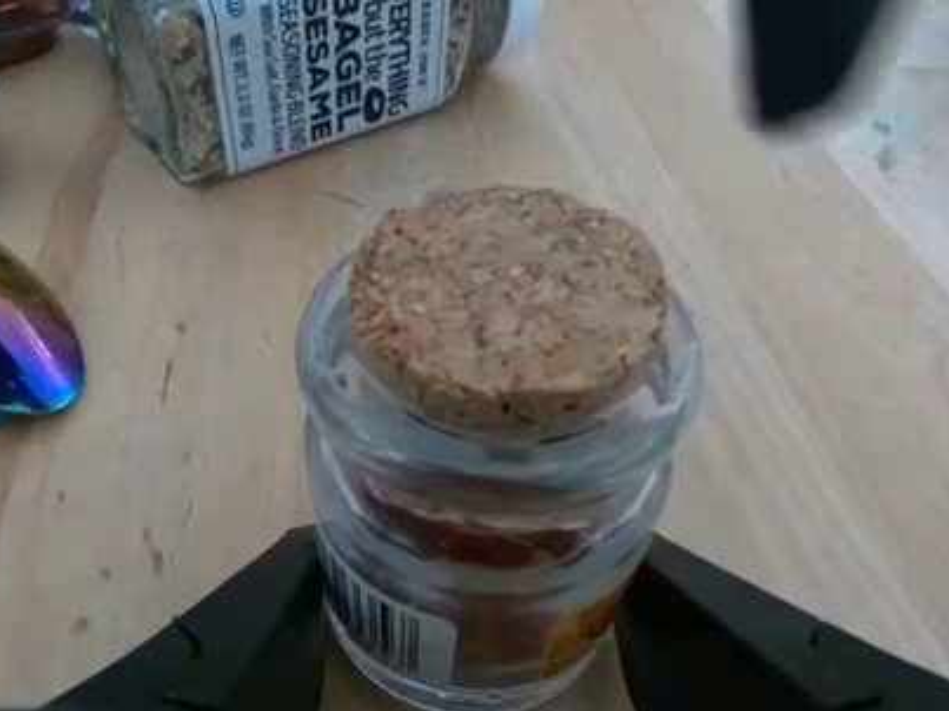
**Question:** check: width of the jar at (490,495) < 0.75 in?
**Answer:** no

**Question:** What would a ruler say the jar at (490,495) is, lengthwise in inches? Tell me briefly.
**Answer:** About 2.5 in, I think.

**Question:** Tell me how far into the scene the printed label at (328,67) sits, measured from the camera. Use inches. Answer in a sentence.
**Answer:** The camera is 6.8 in from the printed label at (328,67).

